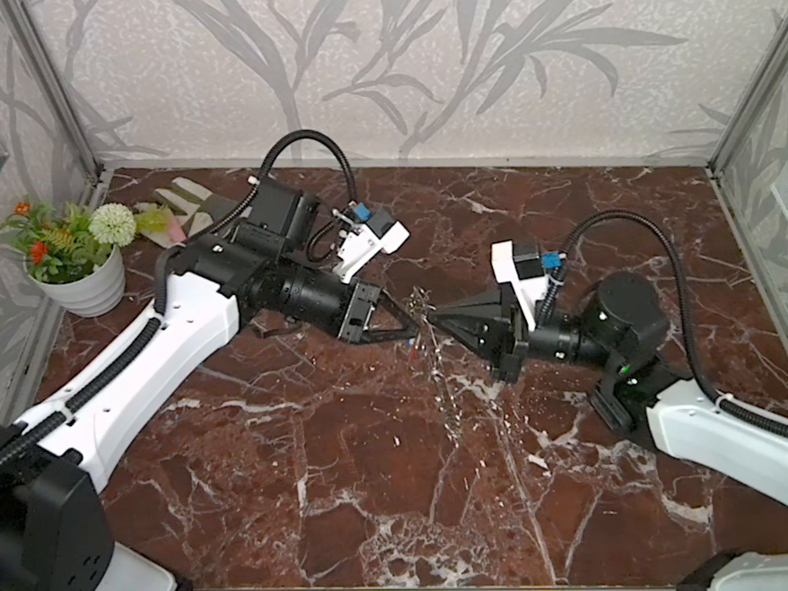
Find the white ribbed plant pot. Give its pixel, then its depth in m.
(92, 295), 0.974 m
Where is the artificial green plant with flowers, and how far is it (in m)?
(64, 242), 0.884 m
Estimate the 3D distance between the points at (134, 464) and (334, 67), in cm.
68.3
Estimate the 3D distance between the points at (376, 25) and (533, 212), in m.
0.42
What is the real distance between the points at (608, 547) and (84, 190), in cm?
107.0
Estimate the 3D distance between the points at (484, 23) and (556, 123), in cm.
26.5
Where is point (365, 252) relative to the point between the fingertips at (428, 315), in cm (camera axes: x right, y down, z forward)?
-6.7, -6.8, -1.0
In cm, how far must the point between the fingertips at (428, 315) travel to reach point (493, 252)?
10.8
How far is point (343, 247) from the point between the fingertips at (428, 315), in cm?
11.7
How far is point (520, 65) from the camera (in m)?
1.14
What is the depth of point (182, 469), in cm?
88.0
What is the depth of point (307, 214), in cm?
66.4
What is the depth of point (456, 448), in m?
0.90
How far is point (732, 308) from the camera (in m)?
1.05
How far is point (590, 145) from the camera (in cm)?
127.5
